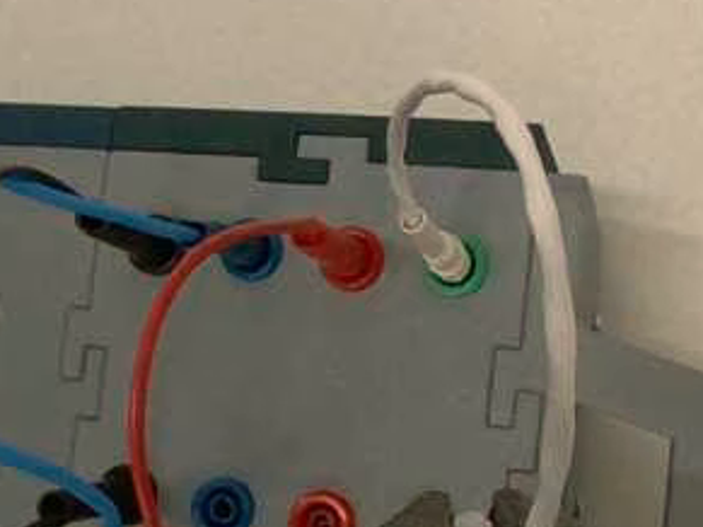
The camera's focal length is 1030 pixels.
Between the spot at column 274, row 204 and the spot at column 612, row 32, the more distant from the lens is the spot at column 612, row 32.
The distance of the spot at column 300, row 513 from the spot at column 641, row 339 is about 12.1 cm.
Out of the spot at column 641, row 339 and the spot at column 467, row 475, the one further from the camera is the spot at column 641, row 339.
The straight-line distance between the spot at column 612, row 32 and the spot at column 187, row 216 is 14.4 cm.
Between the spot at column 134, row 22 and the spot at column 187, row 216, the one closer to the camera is the spot at column 187, row 216.
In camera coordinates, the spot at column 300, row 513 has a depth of 21.8 cm.
